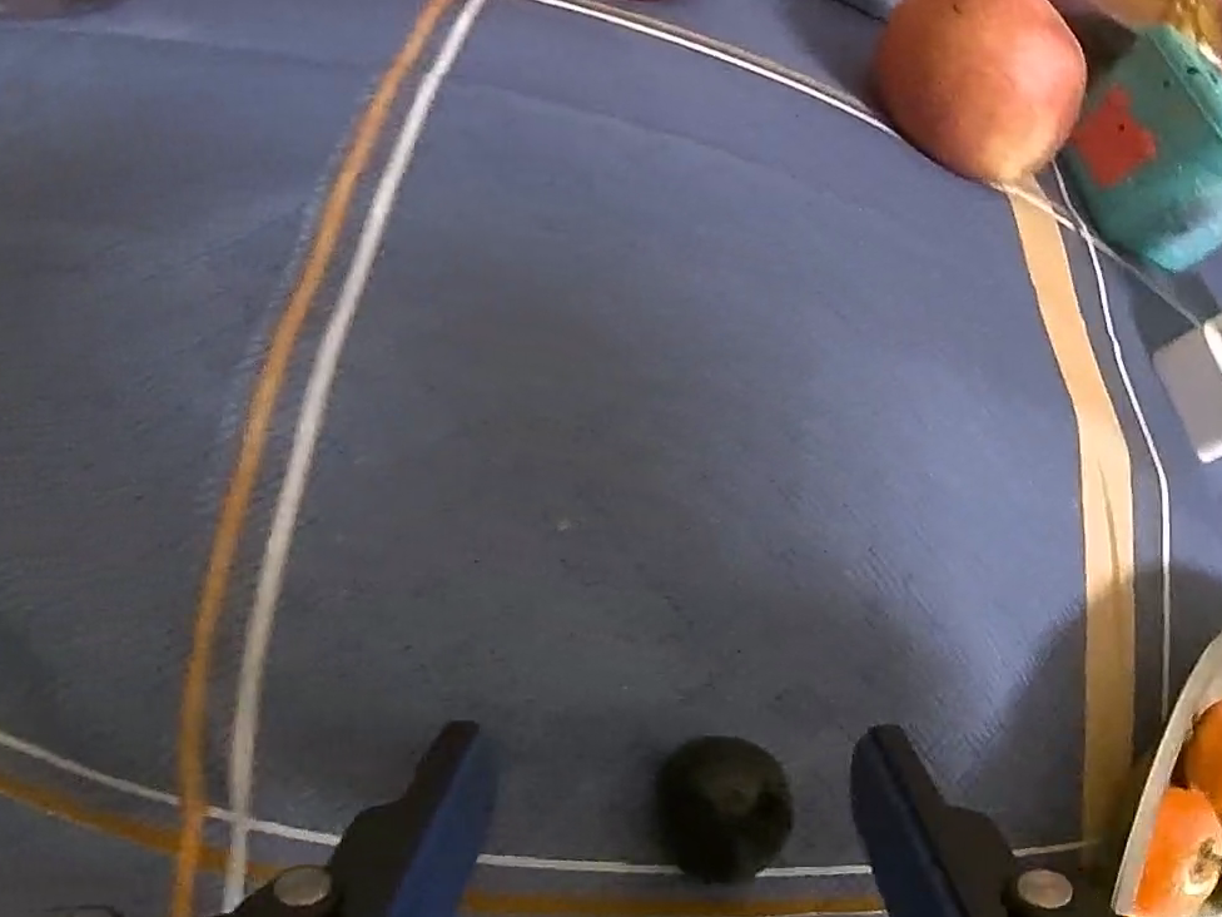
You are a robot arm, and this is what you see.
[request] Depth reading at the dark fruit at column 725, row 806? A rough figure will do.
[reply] Roughly 118 millimetres.
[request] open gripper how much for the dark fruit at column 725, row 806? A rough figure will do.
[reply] About 24 millimetres across.
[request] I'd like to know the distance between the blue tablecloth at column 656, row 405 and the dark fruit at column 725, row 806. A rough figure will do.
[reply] 81 millimetres or so.
